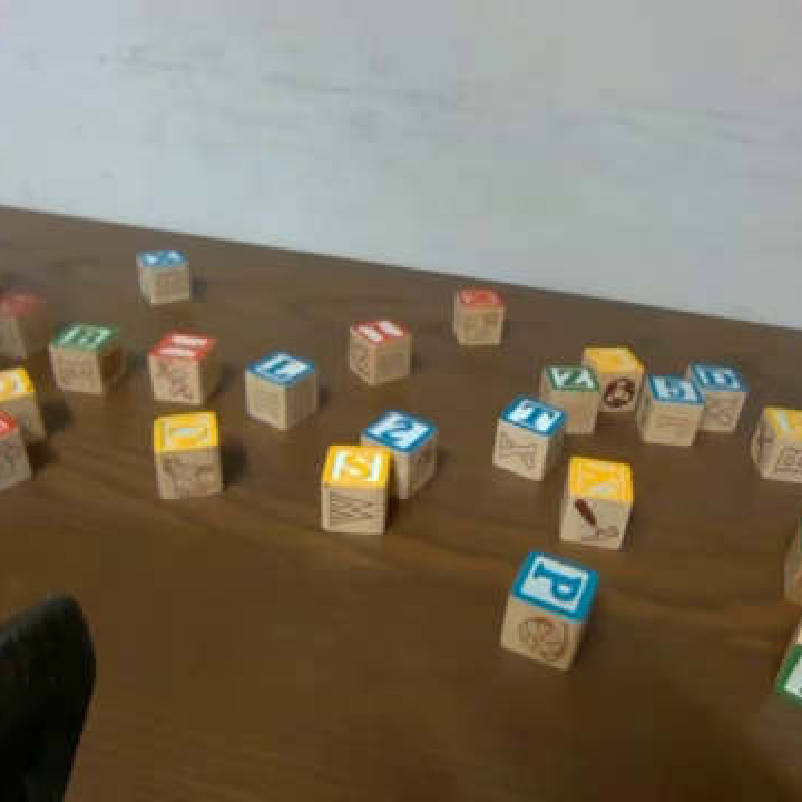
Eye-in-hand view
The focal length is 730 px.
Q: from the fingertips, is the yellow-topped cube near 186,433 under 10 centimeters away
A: No
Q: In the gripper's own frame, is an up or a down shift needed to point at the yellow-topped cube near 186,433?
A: Down
